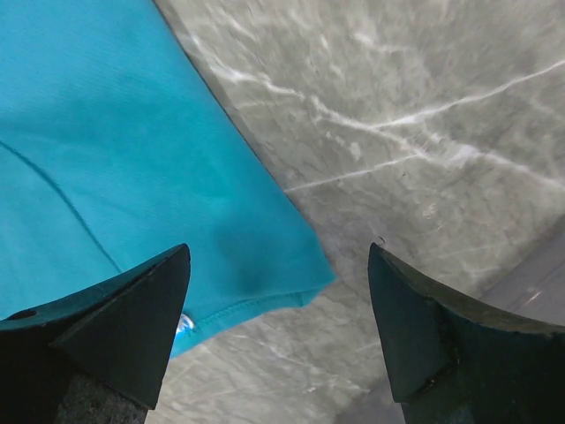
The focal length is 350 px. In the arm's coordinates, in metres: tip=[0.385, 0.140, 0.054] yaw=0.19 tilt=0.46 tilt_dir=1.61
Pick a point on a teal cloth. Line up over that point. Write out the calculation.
Teal cloth: pixel (126, 163)
Where the gripper would land: (274, 219)
Error right in the picture ≈ -0.069 m
Error up in the picture ≈ 0.032 m
Picture right, in the arm's axes = (cos(yaw), sin(yaw)) = (cos(0.19), sin(0.19)) = (0.982, 0.189)
Picture up, in the arm's axes = (-sin(yaw), cos(yaw)) = (-0.189, 0.982)
Move = error right × picture right + error up × picture up = -0.069 × (0.982, 0.189) + 0.032 × (-0.189, 0.982) = (-0.074, 0.018) m
Goal = tip + move = (0.385, 0.140) + (-0.074, 0.018) = (0.311, 0.158) m
Length of the move = √((-0.074)² + 0.018²) = 0.076 m
Already lined up (within 0.02 m)? 0.076 ≥ 0.02, so no
